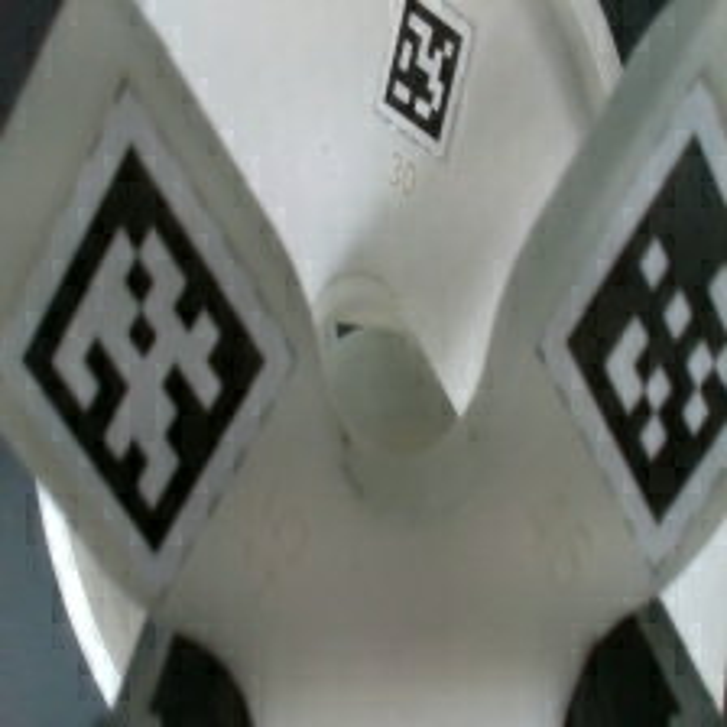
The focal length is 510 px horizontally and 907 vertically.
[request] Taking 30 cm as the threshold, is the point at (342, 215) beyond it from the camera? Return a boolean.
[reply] False
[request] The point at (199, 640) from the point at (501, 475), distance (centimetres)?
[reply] ~4.1 cm
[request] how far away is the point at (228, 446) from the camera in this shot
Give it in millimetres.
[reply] ~61 mm
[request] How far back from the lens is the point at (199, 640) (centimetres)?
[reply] ~6.7 cm
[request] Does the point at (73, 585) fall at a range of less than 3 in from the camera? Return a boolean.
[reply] False
